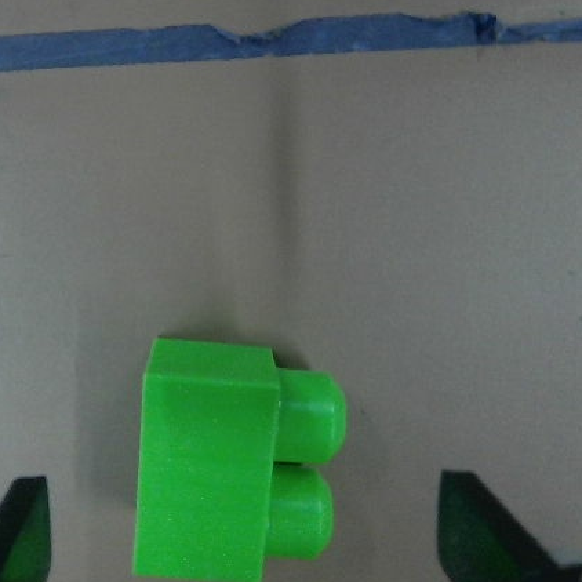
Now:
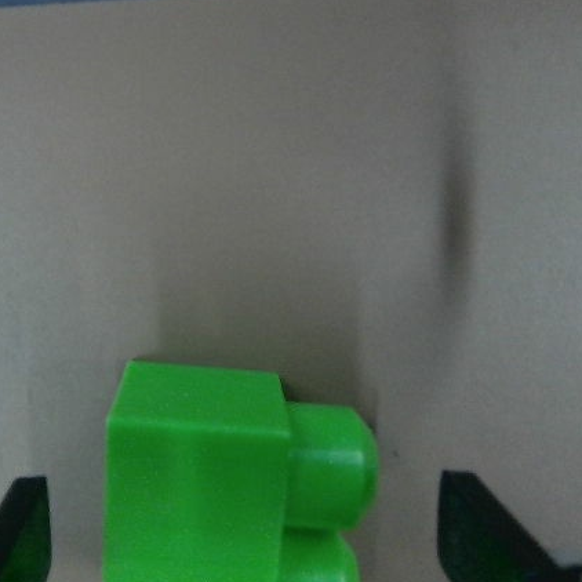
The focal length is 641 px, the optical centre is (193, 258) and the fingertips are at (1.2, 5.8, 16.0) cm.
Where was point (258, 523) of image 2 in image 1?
[254, 455]
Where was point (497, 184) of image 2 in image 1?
[437, 203]
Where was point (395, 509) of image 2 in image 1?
[363, 457]
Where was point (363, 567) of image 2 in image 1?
[337, 502]
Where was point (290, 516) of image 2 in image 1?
[278, 452]
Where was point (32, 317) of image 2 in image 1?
[80, 304]
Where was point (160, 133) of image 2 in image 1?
[183, 162]
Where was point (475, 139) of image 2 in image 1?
[420, 169]
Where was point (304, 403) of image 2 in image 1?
[290, 369]
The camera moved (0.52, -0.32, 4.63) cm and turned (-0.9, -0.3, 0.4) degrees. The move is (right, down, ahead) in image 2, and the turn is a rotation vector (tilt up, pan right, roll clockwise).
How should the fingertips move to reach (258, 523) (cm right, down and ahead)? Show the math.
Same point in image 1: (254, 455)
Lens distortion: small
With the camera's turn undone = (254, 455) rotated by (0.9, 0.3, -0.4) degrees = (258, 444)
Parallax in y = 444 - 523 = -79 px
Pixels from centre = 444 - 258 = 186 px
Depth = (focal length * move down - pixels from centre * move ahead) / parallax = (641 * (-0.32) - 186 * 4.63) / (-79) = (-205.12 - 861.18) / (-79) = -1066.3 / (-79) = 13.5 cm
Right of the camera = (x - centre x) * depth / focal length = (258 - 193) * 13.5 / 641 = 1.4 cm
Down from the camera = (y - centre y) * depth / focal length = (523 - 258) * 13.5 / 641 = 5.6 cm
Offset = (right, down, depth) - fingertips = (1.4, 5.6, 13.5) - (1.2, 5.8, 16.0) = (0.2, -0.2, -2.5) cm
Between the fingers? yes
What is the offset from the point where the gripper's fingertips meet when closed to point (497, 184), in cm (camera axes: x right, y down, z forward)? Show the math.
Same point in image 1: (437, 203)
Lens distortion: small
With the camera's turn undone = (437, 203) rotated by (0.9, 0.3, -0.4) degrees = (441, 191)
Parallax in x = 441 - 497 = -56 px
Pixels from centre = 441 - 193 = 248 px
Depth = (focal length * move right - pixels from centre * move ahead) / parallax = (641 * 0.52 - 248 * 4.63) / (-56) = (333.32 - 1148.24) / (-56) = -814.92 / (-56) = 14.6 cm
Right of the camera = (x - centre x) * depth / focal length = (497 - 193) * 14.6 / 641 = 6.9 cm
Down from the camera = (y - centre y) * depth / focal length = (184 - 258) * 14.6 / 641 = -1.7 cm
Offset = (right, down, depth) - fingertips = (6.9, -1.7, 14.6) - (1.2, 5.8, 16.0) = (5.7, -7.5, -1.4) cm
Between the fingers? no
